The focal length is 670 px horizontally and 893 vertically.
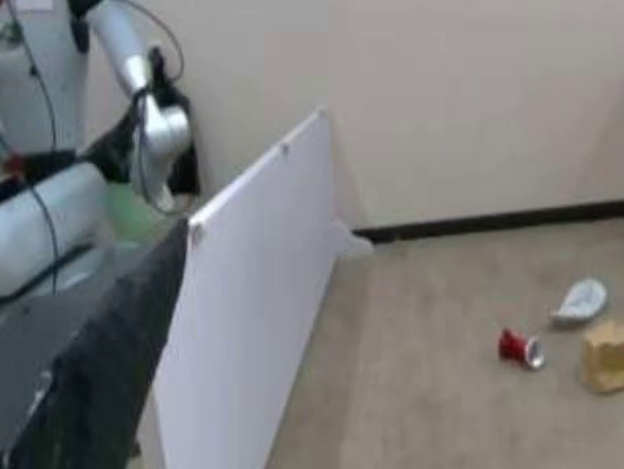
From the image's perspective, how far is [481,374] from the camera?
1.498 metres

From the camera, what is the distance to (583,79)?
2329mm

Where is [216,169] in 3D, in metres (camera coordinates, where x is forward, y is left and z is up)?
(2.611, 0.349, 0.182)

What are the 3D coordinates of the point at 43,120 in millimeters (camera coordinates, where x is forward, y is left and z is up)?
(1775, 662, 212)

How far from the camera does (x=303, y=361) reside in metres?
1.731

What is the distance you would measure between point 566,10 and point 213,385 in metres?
1.825

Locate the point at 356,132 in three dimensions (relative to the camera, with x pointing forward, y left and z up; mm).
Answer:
(2495, -174, 282)

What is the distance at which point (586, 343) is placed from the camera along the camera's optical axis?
4.517 ft

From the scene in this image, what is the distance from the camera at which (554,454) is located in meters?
1.185

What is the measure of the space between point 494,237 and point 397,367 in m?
0.939

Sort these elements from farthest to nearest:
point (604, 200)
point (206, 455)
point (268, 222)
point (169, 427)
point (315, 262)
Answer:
point (604, 200)
point (315, 262)
point (268, 222)
point (206, 455)
point (169, 427)

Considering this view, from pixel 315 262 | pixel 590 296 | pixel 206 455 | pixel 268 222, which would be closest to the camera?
pixel 206 455

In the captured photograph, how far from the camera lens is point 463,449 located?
4.125ft

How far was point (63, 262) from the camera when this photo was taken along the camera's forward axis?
167.5 centimetres

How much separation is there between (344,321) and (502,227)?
0.859 metres

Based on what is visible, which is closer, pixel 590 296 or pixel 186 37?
pixel 590 296

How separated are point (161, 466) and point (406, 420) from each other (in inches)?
26.52

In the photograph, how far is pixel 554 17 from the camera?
2.315 metres

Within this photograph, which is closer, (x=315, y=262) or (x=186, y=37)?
(x=315, y=262)

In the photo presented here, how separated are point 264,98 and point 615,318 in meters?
1.408

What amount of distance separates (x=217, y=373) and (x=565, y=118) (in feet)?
5.758

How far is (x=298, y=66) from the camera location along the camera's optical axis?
2.492m

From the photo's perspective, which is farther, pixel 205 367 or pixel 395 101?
pixel 395 101
